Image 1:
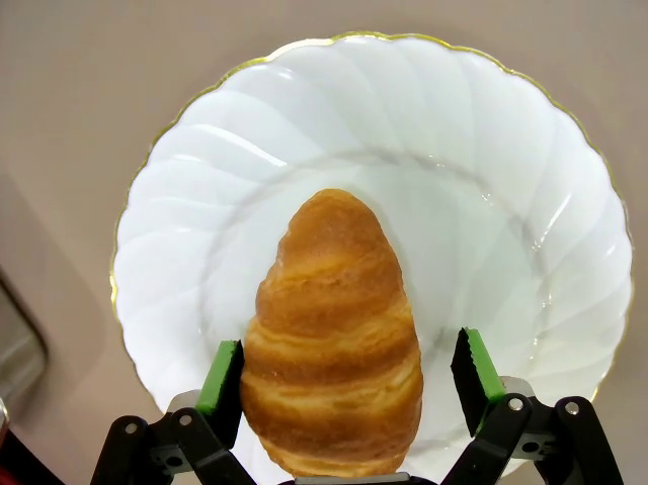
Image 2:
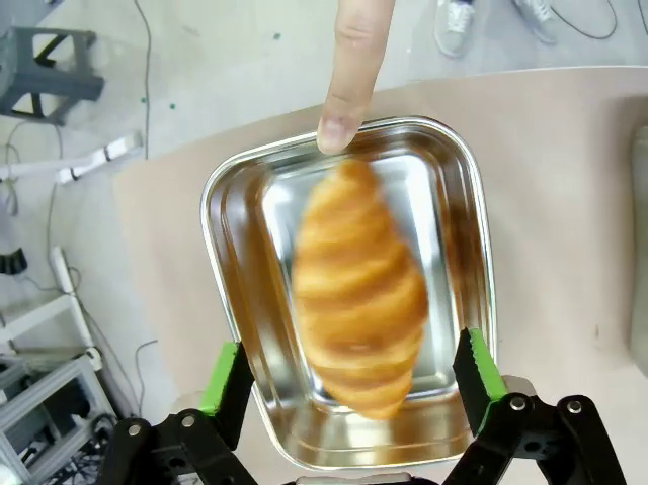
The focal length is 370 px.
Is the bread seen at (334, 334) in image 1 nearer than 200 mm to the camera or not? Yes
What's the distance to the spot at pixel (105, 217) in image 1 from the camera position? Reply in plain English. The depth is 148 mm.
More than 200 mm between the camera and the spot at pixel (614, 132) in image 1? No
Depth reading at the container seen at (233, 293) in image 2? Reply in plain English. The container seen at (233, 293) in image 2 sits about 183 mm away.
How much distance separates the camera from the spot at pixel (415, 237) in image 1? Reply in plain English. 130 mm from the camera.
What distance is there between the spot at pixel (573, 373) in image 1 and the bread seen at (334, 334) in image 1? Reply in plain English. Somewhere around 116 mm.
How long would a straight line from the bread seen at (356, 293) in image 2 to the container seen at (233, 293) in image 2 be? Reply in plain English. I'd say 64 mm.
